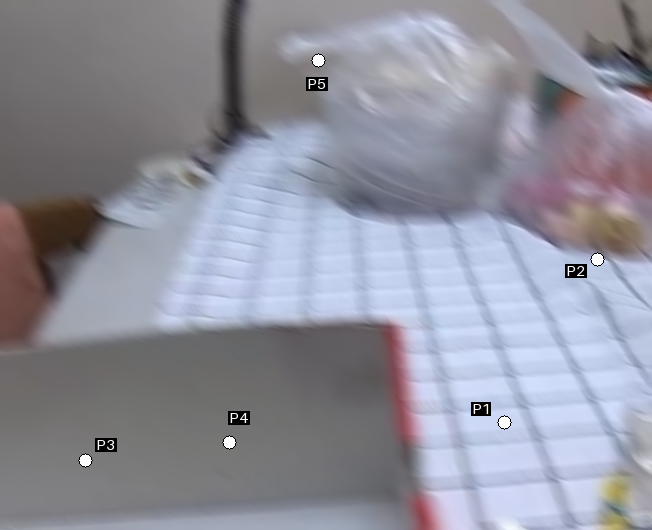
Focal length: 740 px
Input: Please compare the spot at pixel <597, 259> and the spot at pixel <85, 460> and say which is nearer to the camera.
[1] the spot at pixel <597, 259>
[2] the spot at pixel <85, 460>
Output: [2]
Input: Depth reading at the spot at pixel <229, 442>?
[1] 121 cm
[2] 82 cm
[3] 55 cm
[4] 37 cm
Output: [4]
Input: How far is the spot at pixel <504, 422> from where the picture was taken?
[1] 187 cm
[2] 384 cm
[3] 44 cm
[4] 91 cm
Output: [3]
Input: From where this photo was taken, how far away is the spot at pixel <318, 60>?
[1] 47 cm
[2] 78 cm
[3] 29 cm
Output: [2]
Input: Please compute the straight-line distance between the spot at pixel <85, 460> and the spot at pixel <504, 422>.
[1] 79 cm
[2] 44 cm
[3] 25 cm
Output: [3]
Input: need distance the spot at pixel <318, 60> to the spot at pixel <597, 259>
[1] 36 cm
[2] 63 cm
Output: [1]
